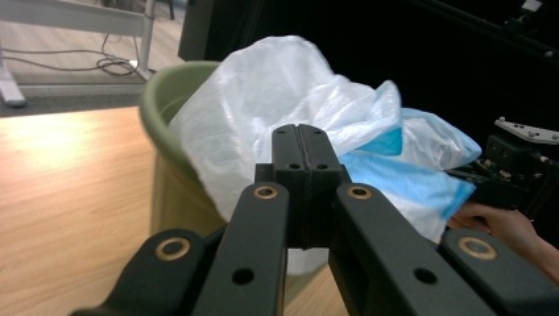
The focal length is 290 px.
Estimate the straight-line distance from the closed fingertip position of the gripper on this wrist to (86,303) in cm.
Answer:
26.5

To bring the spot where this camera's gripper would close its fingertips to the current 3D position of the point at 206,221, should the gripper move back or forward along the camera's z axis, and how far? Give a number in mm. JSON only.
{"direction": "forward", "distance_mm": 75}

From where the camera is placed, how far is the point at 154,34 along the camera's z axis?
2.690m

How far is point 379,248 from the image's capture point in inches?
2.25

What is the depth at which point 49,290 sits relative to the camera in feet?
0.819

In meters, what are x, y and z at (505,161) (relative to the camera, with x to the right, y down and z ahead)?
(0.248, 0.004, 0.311)

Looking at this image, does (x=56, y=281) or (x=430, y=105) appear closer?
(x=56, y=281)

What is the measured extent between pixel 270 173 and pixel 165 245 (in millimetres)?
46

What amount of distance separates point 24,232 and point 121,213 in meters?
0.087

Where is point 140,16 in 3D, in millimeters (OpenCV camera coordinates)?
(-869, -887, 1775)

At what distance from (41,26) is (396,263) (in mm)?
2729

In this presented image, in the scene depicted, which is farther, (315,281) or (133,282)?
(315,281)

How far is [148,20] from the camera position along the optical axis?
1.787m

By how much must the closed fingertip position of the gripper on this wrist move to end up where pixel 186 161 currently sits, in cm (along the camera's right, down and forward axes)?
(-5.5, 0.6, 4.7)

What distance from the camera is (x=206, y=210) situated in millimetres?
176

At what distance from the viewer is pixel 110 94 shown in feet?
5.466

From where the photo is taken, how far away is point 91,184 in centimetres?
35.3

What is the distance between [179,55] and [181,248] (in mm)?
2345

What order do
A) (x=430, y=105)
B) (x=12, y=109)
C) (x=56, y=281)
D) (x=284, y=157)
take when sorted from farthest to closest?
(x=12, y=109)
(x=430, y=105)
(x=56, y=281)
(x=284, y=157)

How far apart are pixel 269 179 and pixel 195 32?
2003 millimetres

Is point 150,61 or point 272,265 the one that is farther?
point 150,61

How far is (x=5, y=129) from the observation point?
1.228 feet

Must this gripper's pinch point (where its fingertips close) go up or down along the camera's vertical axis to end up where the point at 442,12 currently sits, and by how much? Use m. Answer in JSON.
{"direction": "up", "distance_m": 0.497}

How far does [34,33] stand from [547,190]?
2629 mm

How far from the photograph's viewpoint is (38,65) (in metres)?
1.618

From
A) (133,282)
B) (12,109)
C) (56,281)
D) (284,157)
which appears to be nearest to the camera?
(133,282)

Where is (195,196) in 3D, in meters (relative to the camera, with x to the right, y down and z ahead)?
(-0.051, 0.024, 0.173)
